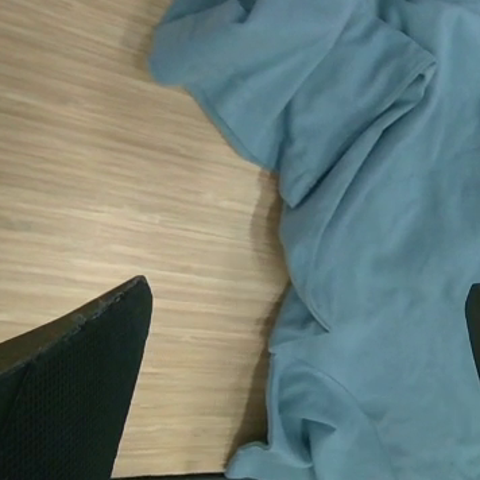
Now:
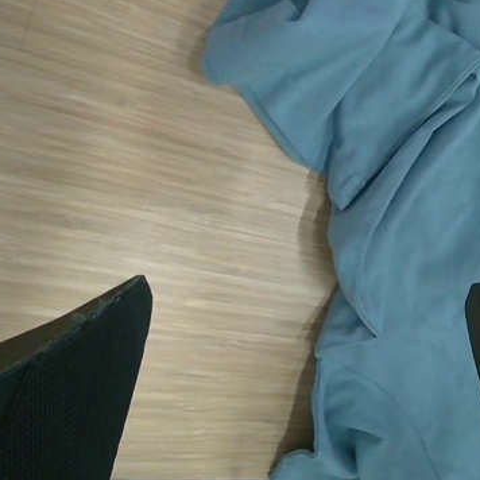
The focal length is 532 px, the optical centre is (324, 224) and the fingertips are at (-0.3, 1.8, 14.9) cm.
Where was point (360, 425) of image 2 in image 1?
[314, 416]
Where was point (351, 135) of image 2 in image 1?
[302, 133]
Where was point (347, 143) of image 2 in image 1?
[298, 141]
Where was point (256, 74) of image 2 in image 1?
[204, 74]
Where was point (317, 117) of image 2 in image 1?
[267, 116]
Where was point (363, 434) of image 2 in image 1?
[317, 425]
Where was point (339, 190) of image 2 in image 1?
[290, 189]
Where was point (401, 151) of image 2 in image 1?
[351, 150]
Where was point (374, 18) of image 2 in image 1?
[322, 18]
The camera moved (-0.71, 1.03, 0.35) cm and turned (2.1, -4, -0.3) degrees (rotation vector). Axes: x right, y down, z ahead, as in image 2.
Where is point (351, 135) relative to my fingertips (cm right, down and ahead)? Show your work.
Match in image 1: (302, 133)
Lens distortion: small
Without the rotation = (302, 133) rotated by (-2.1, 4, 0.3) degrees = (340, 153)
Disparity in y = 153 - 135 = 18 px
Pixels from centre = 153 - 224 = -71 px
Depth = (focal length · move down - pixels from centre · move ahead) / disparity = (532 · 1.03 - (-71) · 0.35) / 18 = (547.96 - (-24.85)) / 18 = 572.81 / 18 = 31.8 cm
Right of the camera = (x - centre x) · depth / focal length = (351 - 324) · 31.8 / 532 = 1.6 cm
Down from the camera = (y - centre y) · depth / focal length = (135 - 224) · 31.8 / 532 = -5.3 cm
Offset = (right, down, depth) - fingertips = (1.6, -5.3, 31.8) - (-0.3, 1.8, 14.9) = (1.9, -7.1, 16.9) cm
Would the fingertips close on that exact spot? no
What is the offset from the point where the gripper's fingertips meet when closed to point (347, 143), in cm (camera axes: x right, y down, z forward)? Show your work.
Match in image 1: (298, 141)
Lens distortion: small
Without the rotation = (298, 141) rotated by (-2.1, 4, 0.3) degrees = (336, 161)
Disparity in y = 161 - 143 = 18 px
Pixels from centre = 161 - 224 = -63 px
Depth = (focal length · move down - pixels from centre · move ahead) / disparity = (532 · 1.03 - (-63) · 0.35) / 18 = (547.96 - (-22.05)) / 18 = 570.01 / 18 = 31.7 cm
Right of the camera = (x - centre x) · depth / focal length = (347 - 324) · 31.7 / 532 = 1.4 cm
Down from the camera = (y - centre y) · depth / focal length = (143 - 224) · 31.7 / 532 = -4.8 cm
Offset = (right, down, depth) - fingertips = (1.4, -4.8, 31.7) - (-0.3, 1.8, 14.9) = (1.7, -6.6, 16.8) cm
Would the fingertips close on that exact spot? no
